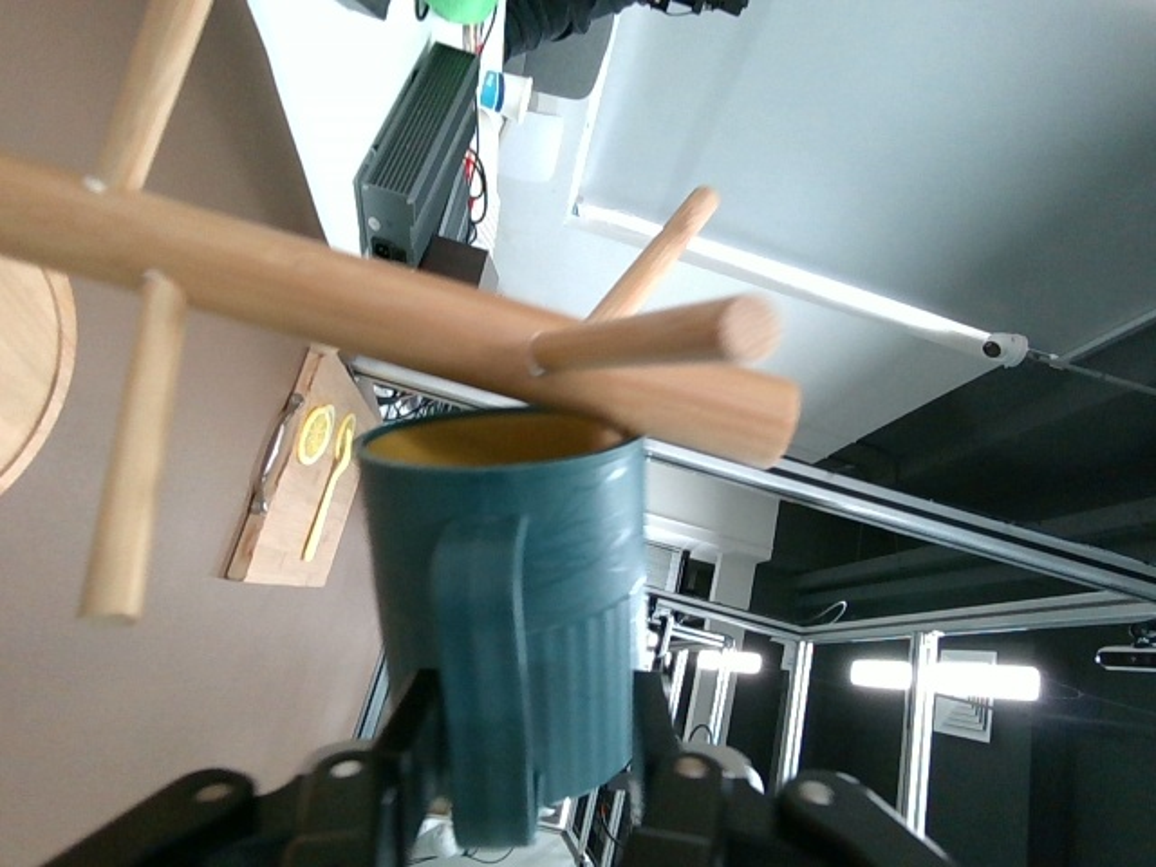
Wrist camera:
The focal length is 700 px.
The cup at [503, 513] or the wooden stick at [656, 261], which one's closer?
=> the cup
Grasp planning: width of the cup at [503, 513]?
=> 6.2 cm
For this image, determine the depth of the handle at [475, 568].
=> 14.1 cm
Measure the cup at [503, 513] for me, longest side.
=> 10.6 cm
